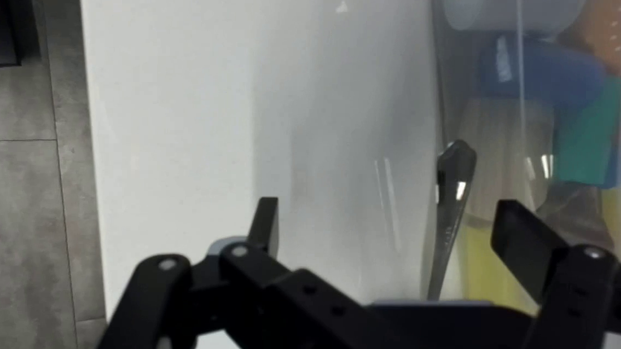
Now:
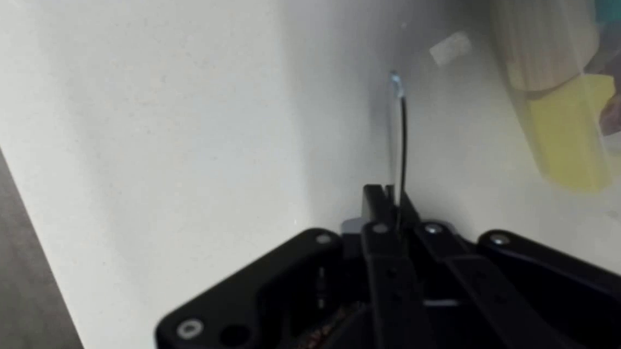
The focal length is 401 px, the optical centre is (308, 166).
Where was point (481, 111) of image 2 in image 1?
hidden
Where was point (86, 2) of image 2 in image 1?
[207, 67]
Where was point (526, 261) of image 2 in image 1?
on the gripper
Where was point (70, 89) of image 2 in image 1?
[173, 140]
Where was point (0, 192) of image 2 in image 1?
out of view
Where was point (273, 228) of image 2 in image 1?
hidden
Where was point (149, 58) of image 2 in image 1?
[248, 122]
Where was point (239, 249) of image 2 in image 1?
hidden
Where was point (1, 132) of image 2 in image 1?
[102, 170]
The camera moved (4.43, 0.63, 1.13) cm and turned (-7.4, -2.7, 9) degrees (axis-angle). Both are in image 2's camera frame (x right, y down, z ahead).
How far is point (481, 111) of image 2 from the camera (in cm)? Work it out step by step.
Match in image 1: hidden, so can't triangulate
Depth ≈ 23.2 cm
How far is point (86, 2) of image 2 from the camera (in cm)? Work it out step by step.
Match in image 1: (207, 67)
Lens distortion: small
Corrected for the turn = (207, 67) rotated by (7.4, 2.7, -9) degrees = (205, 28)
Disparity in x = 205 - 86 = 119 px
Pixels from centre = 205 - 308 = -103 px
Depth = (focal length × move right - pixels from centre × move ahead) / disparity = (401 × 4.43 - (-103) × 1.13) / 119 = (1776.43 - (-116.39)) / 119 = 1892.82 / 119 = 15.9 cm
